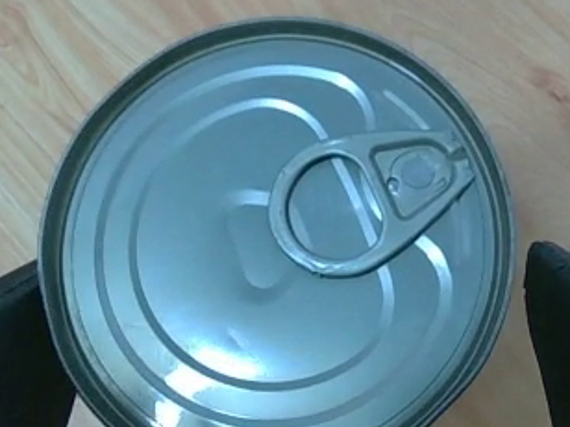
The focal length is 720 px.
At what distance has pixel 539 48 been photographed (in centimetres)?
22.7

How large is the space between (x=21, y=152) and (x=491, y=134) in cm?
15.3

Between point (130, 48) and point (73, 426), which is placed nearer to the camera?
point (73, 426)

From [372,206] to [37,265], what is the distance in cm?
5.4

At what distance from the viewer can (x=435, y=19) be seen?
0.234m

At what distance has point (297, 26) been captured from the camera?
0.123m

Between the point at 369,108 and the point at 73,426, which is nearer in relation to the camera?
the point at 369,108

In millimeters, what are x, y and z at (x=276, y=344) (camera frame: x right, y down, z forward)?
(-1, 20, 112)

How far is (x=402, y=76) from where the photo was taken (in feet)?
0.387

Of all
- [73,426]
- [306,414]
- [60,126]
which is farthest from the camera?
[60,126]

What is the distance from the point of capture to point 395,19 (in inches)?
9.29

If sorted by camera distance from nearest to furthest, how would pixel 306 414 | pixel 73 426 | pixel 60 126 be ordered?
pixel 306 414, pixel 73 426, pixel 60 126

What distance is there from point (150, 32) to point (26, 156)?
0.058 m

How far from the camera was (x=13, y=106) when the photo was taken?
24.7 cm

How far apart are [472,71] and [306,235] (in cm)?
13.6

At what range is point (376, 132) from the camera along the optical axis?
0.117 m

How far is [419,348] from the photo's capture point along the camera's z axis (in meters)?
0.109

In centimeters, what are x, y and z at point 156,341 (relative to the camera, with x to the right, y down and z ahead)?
(-2.0, 1.9, 11.4)

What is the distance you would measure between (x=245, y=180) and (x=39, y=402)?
0.170 ft

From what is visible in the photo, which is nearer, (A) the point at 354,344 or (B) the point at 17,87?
(A) the point at 354,344

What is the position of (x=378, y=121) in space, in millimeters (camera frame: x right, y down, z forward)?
(15, -15, 117)

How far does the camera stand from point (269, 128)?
0.120m
